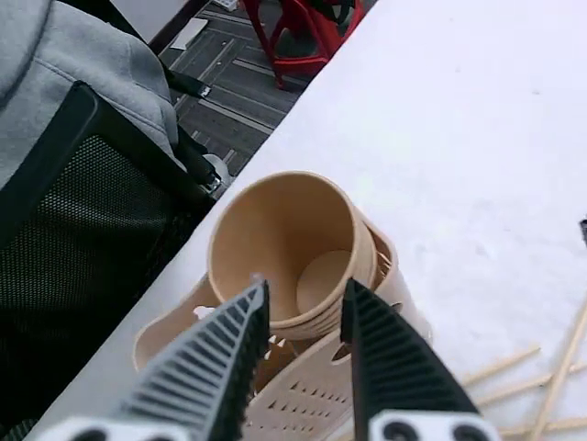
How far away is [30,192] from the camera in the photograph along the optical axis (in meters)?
0.334

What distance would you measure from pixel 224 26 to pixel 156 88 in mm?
1213

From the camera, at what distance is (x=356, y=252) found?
0.580 feet

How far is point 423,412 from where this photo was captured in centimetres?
8.2

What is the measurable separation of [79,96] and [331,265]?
254 millimetres

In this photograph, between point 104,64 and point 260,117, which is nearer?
point 104,64

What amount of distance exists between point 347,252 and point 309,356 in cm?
7.2

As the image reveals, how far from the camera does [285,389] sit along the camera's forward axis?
0.210 m

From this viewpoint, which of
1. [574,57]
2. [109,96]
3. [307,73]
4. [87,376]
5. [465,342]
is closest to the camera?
[465,342]

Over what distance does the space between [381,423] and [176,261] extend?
0.404m

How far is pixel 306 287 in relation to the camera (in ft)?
0.813

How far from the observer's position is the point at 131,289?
0.538 meters

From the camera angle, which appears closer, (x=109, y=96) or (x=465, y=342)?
(x=465, y=342)

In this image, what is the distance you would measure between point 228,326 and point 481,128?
347mm

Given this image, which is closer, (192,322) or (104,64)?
(192,322)

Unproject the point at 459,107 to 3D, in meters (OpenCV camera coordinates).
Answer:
(0.158, -0.109, 0.397)

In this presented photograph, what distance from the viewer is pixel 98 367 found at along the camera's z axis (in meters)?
0.443

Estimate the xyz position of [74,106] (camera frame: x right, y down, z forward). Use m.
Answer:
(-0.179, -0.094, 0.341)

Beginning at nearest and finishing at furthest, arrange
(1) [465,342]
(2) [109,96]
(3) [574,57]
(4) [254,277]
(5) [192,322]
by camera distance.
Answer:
(4) [254,277] < (5) [192,322] < (1) [465,342] < (3) [574,57] < (2) [109,96]

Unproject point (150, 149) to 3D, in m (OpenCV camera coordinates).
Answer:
(-0.161, -0.081, 0.468)

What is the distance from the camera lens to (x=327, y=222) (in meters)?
0.224

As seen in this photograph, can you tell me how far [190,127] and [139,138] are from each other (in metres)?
1.160

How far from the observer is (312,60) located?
1.319 meters
